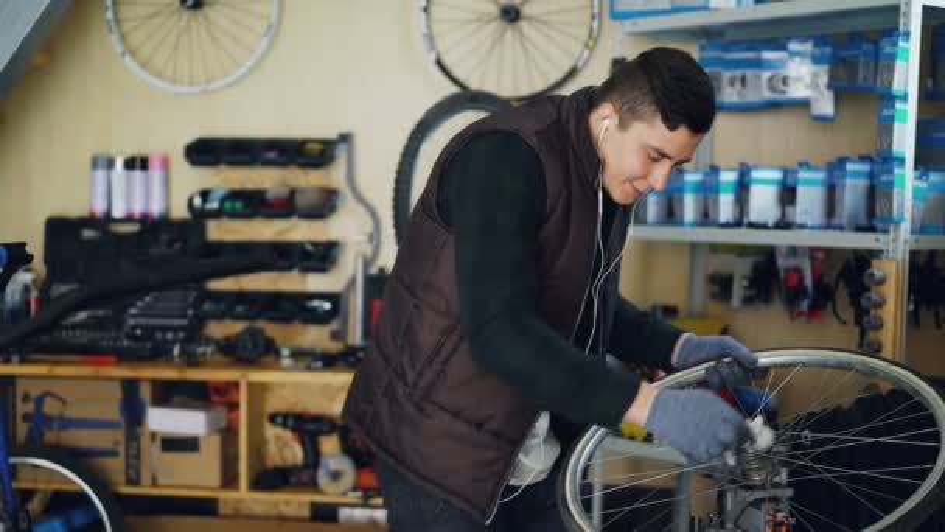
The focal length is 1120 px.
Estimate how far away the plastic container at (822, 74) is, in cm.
331.6
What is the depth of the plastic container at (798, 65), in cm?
332.0
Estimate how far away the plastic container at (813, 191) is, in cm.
303.3
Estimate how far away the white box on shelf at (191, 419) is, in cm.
365.8
